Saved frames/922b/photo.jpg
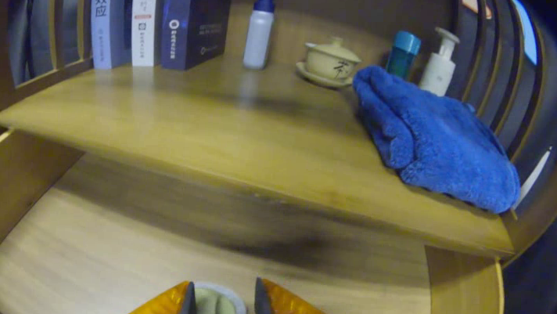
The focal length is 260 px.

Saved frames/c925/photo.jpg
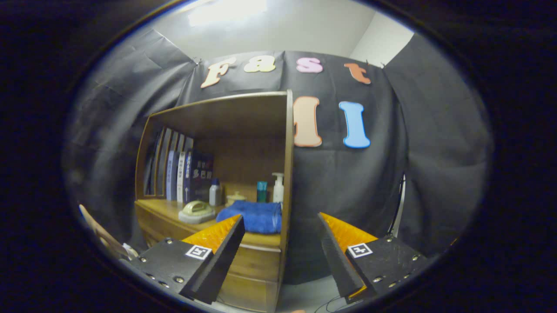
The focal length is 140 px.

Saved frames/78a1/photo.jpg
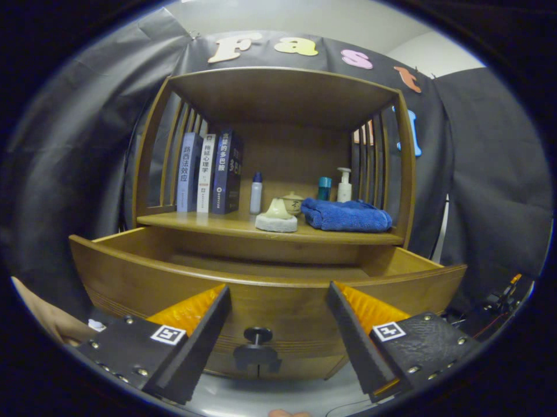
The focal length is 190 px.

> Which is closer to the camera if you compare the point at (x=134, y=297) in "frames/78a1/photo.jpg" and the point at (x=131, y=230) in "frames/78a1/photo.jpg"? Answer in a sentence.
The point at (x=134, y=297) in "frames/78a1/photo.jpg" is nearer.
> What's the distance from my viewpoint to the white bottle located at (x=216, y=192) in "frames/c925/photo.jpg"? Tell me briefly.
About 55.1 cm.
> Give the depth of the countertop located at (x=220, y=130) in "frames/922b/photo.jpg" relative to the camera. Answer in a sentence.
Its depth is about 17.8 cm.
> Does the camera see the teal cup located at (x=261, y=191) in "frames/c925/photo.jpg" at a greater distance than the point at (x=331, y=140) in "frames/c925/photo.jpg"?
no
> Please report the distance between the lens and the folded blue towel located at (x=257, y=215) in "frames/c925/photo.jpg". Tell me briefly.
Maybe 31.9 cm.
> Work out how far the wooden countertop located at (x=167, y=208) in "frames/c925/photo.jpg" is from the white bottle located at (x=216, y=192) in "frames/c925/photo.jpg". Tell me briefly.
Straight line: 23.5 cm.
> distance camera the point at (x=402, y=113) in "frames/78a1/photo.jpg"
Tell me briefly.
30.2 cm from the camera.
